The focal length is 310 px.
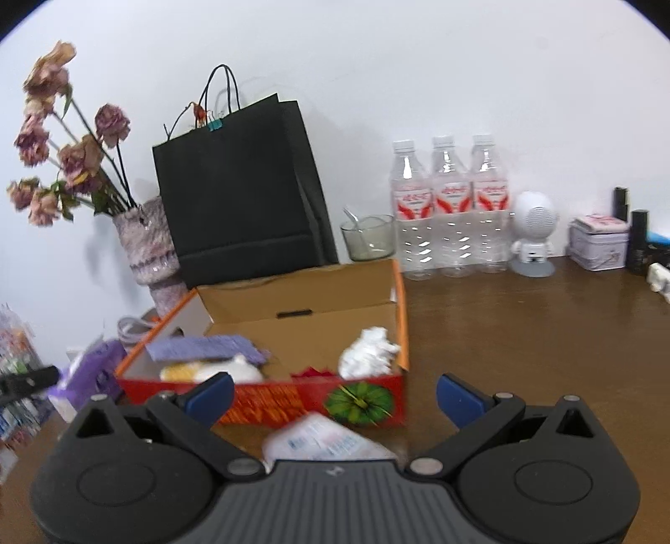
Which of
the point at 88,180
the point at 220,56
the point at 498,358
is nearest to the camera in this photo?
the point at 498,358

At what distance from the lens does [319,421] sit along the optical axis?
23.7cm

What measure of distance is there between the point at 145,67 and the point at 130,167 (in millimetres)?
232

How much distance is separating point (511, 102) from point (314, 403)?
1.725 feet

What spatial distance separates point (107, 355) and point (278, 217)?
1.073 ft

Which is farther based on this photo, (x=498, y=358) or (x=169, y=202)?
(x=169, y=202)

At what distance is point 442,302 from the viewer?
1.423 feet

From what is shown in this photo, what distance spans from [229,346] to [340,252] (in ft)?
0.888

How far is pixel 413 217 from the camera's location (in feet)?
1.473

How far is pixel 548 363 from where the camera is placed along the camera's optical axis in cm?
27.7

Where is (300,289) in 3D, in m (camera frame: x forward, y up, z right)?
(0.459, 0.018, -0.053)

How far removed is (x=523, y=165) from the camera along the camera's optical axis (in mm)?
421

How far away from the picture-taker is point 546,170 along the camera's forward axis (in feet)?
1.357

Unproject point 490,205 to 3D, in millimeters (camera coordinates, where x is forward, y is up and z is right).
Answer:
(417, 146, 234)

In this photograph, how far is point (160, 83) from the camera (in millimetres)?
430

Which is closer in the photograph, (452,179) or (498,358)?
(498,358)

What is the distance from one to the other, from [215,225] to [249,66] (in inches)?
11.49

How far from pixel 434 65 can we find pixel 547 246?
0.350 metres

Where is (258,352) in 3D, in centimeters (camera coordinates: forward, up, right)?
(39.7, -6.6, -10.2)

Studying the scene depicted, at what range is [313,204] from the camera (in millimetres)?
444

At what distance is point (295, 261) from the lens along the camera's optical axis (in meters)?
0.448

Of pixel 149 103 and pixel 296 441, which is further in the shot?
pixel 149 103

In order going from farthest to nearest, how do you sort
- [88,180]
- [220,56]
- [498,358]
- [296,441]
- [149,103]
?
[149,103] → [220,56] → [88,180] → [498,358] → [296,441]
